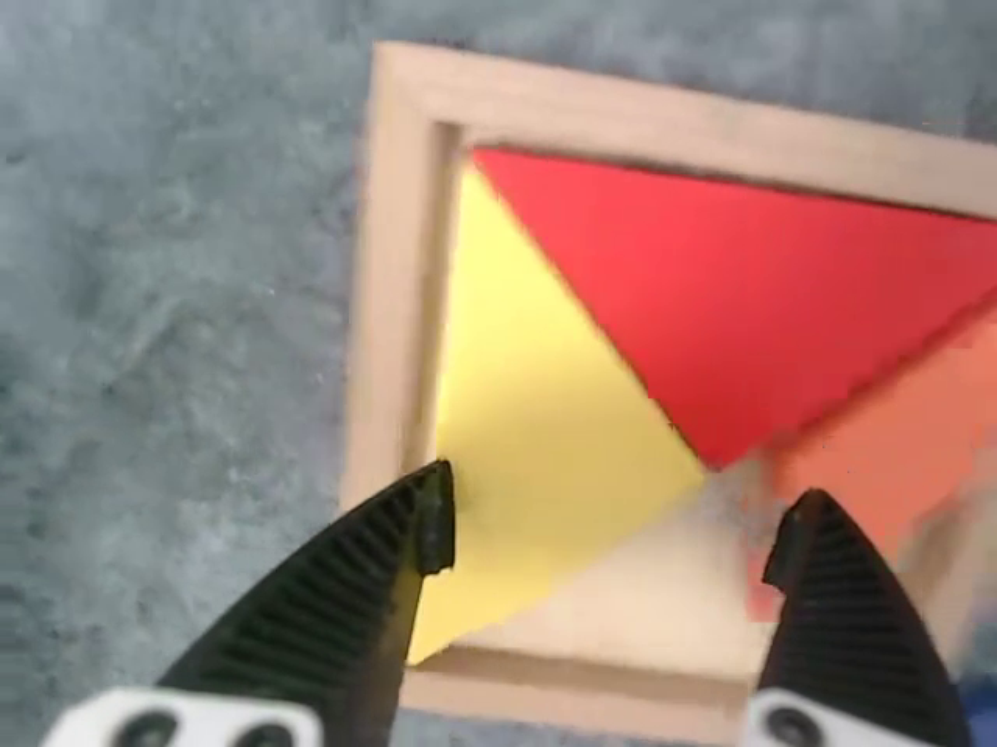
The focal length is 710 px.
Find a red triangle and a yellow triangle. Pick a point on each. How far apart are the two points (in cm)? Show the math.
Red triangle: pixel (753, 304), depth ~ 12.2 cm
Yellow triangle: pixel (566, 455), depth ~ 13.1 cm
Gap in the image plane ~ 4.1 cm
Depth gap = 13.1 - 12.2 = 0.9 cm
Straight-line distance = sqrt(gap in the image plane**2 + depth gap**2) = sqrt(4.1**2 + 0.9**2) = 4.2 cm
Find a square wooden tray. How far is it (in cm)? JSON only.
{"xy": [441, 101], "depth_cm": 11.0}
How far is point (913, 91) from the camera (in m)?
0.112
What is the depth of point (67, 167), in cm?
12.1
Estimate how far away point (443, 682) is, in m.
0.148
